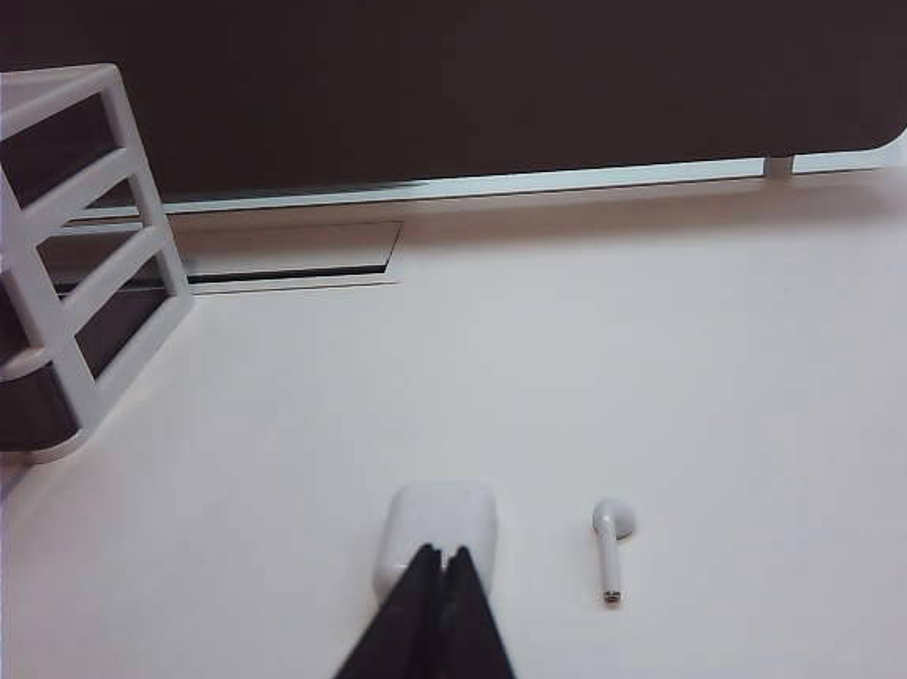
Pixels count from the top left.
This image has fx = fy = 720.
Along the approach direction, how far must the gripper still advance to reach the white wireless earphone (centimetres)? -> 14.2 cm.
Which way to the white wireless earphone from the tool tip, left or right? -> Right.
